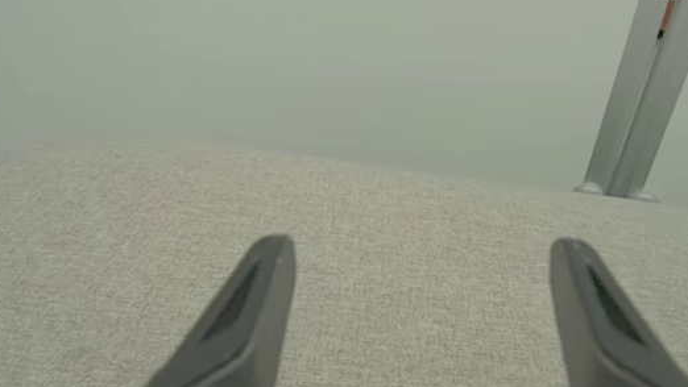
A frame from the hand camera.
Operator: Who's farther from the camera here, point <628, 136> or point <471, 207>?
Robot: point <628, 136>
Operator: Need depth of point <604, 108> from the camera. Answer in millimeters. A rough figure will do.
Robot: 709
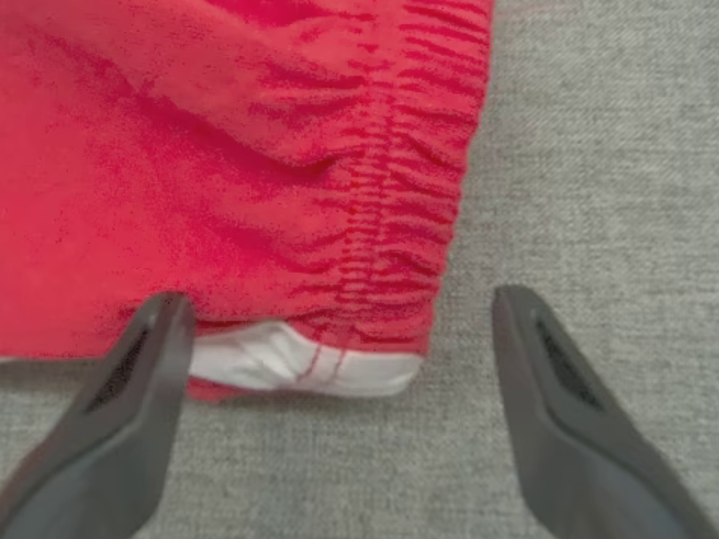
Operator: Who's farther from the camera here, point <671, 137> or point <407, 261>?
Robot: point <671, 137>
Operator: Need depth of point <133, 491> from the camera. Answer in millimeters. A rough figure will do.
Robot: 85
